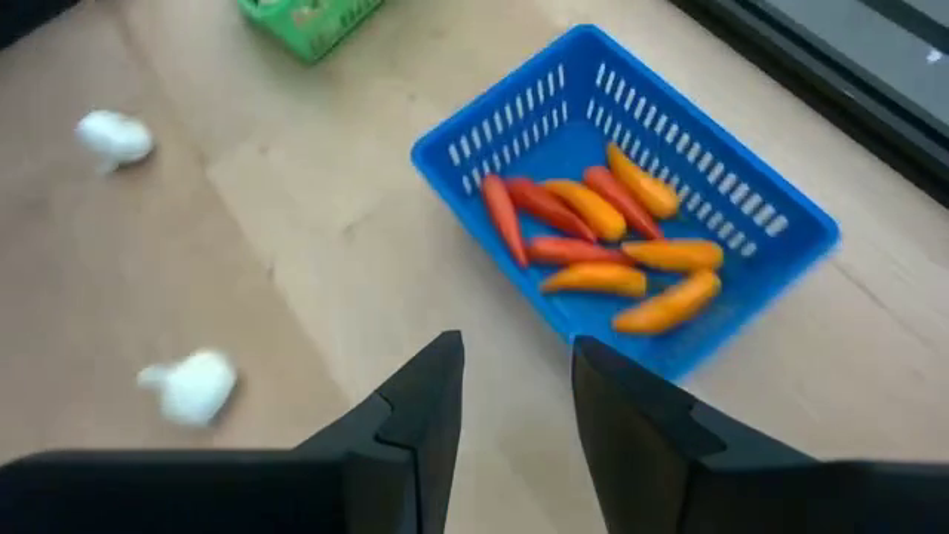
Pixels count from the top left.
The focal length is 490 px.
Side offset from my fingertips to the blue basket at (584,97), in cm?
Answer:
Right: 4.8 cm
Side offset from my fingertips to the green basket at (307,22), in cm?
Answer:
Left: 11.4 cm
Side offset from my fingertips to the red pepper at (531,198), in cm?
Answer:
Right: 1.8 cm
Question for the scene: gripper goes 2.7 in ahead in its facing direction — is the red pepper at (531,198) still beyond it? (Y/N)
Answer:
Y
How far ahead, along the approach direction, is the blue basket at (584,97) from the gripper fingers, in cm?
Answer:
~18.4 cm
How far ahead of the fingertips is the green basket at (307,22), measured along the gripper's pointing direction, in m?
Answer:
~0.232 m
